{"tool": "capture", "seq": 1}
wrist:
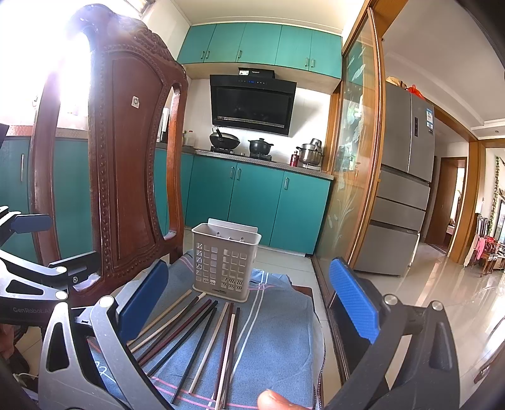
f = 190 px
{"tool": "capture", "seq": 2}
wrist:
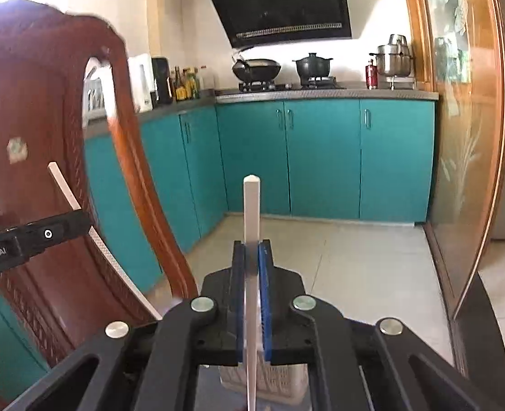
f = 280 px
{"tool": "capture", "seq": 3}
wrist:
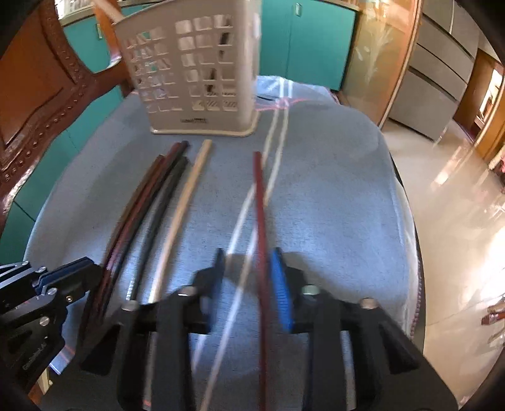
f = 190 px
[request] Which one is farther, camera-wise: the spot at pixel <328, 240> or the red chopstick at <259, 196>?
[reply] the red chopstick at <259, 196>
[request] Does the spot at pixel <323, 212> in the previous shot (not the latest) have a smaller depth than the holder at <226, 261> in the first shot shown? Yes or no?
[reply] no
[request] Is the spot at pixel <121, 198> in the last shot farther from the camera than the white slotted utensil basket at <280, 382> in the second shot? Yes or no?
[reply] no
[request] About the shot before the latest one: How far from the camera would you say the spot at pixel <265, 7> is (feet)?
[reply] 5 ft
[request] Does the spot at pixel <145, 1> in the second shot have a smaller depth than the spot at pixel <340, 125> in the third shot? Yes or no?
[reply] no
